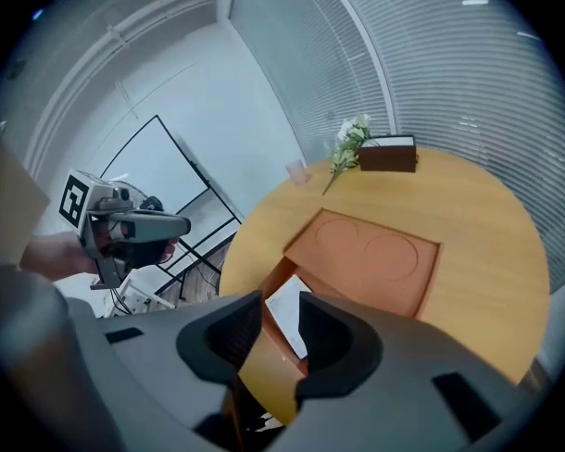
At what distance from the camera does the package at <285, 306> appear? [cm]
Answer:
25.7 cm
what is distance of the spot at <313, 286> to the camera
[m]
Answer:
0.266 m
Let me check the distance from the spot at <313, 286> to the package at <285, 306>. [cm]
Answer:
6.8 cm
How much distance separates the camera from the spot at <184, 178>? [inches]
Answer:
49.6 in
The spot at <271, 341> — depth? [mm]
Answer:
204 mm
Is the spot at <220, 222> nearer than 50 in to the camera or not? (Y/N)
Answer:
N
